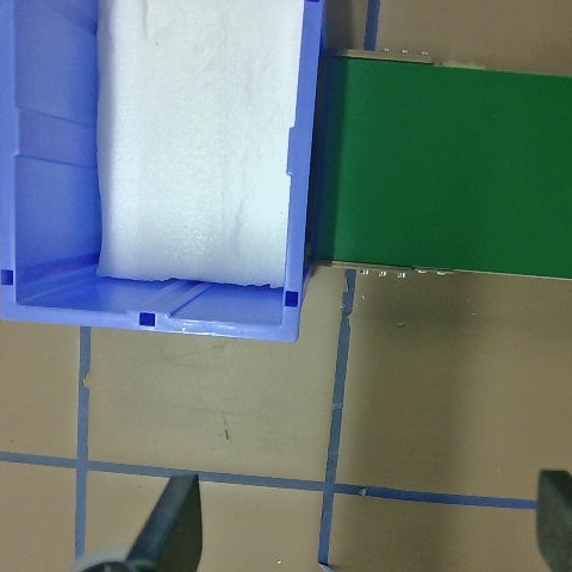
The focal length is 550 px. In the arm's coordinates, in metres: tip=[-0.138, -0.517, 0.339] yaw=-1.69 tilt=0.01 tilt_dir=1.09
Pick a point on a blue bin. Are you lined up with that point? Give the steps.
Blue bin: pixel (51, 285)
Spot straight below the gripper: (342, 309)
Offset right in the image ~ -0.217 m
Offset up in the image ~ 0.035 m
Image right, in the arm's axes = (cos(yaw), sin(yaw)) = (cos(-1.69), sin(-1.69)) = (-0.119, -0.993)
Image up, in the arm's axes = (-sin(yaw), cos(yaw)) = (0.993, -0.119)
Move = offset right * image right + offset up * image up = -0.217 * (-0.119, -0.993) + 0.035 * (0.993, -0.119) = (0.061, 0.211) m
New position = tip + move = (-0.138, -0.517) + (0.061, 0.211) = (-0.077, -0.306) m
Length of the move = sqrt(0.061**2 + 0.211**2) = 0.220 m
Lined up (within 0.02 m)? 0.220 >= 0.02, so no
